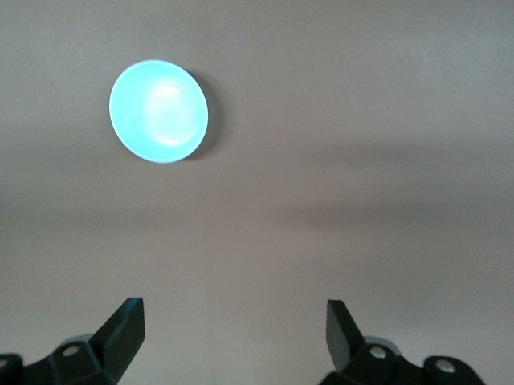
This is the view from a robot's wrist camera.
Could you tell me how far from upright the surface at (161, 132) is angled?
85 deg.
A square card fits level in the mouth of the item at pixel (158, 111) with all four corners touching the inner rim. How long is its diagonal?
11 centimeters.
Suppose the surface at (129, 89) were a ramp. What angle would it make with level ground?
44 deg.
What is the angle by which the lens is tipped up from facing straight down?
17 deg.
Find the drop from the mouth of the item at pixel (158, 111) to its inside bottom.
3 centimeters.
